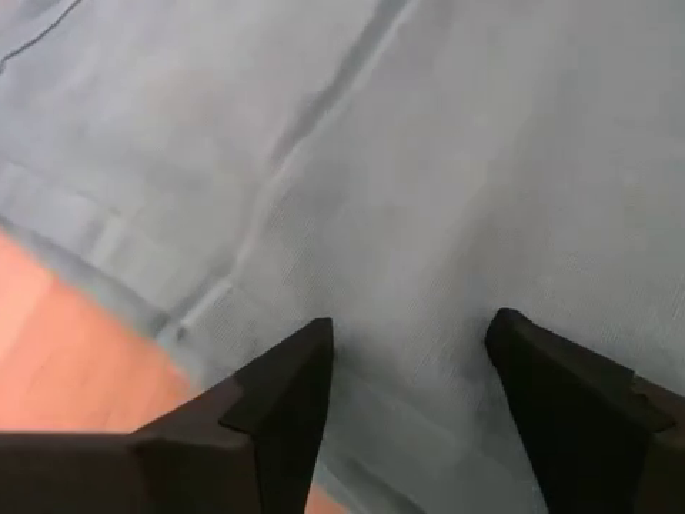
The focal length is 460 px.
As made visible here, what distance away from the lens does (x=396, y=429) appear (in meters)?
0.103

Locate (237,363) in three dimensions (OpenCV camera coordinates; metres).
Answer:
(-0.024, 0.025, 0.110)

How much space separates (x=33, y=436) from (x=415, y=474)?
0.272ft

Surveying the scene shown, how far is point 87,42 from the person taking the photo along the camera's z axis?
0.471 feet

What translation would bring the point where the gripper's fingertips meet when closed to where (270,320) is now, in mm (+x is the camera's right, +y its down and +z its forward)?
(-35, -5, 5)

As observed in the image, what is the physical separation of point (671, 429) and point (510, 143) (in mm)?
75

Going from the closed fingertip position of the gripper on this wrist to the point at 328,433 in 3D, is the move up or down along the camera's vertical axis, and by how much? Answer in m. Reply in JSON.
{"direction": "down", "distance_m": 0.020}

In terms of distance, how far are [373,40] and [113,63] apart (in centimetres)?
7.6

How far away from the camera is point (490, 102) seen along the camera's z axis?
0.376 ft

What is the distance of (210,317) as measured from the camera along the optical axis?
0.114 metres

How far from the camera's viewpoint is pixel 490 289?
0.103 meters

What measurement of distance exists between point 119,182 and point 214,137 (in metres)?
0.028

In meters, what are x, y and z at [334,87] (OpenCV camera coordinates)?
(-0.002, -0.045, 0.123)

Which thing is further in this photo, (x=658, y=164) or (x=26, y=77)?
(x=26, y=77)

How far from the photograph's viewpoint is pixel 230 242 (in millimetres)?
119

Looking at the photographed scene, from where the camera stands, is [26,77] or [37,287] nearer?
[37,287]

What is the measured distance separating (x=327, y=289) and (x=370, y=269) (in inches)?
0.46

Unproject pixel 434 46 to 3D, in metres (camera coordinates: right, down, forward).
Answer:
(0.025, -0.056, 0.122)

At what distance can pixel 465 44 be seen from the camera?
0.121 meters

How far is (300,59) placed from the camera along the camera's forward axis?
0.417 feet

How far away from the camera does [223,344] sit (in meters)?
0.112

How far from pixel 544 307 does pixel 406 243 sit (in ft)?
0.114

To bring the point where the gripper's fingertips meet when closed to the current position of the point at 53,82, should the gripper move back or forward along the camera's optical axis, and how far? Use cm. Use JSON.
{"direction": "forward", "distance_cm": 3.3}

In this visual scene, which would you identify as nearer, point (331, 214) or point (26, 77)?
point (331, 214)

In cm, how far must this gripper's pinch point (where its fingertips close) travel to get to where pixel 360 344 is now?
1.4
